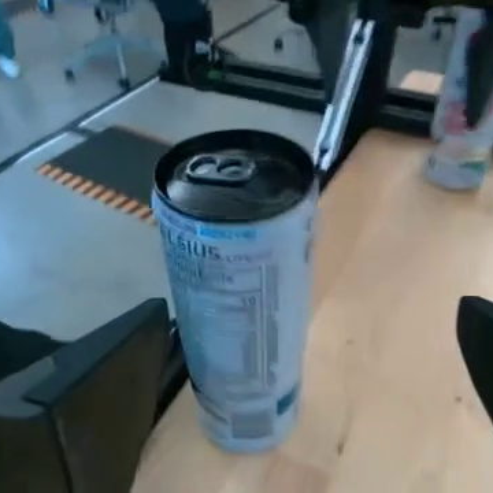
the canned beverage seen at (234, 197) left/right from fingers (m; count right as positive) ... -0.021
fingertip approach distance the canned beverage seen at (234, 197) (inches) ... 1.7
